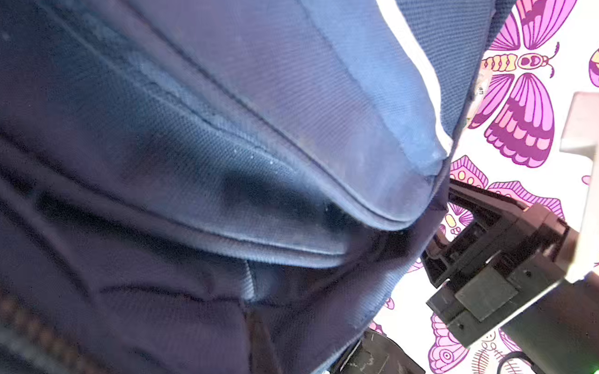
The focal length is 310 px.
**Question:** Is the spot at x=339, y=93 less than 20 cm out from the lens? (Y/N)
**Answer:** Y

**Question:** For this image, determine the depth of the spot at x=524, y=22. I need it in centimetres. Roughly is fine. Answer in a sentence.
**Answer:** The distance between the lens and the spot at x=524, y=22 is 60 cm.

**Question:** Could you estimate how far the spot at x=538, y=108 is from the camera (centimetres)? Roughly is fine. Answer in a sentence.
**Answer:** In camera coordinates, the spot at x=538, y=108 has a depth of 60 cm.

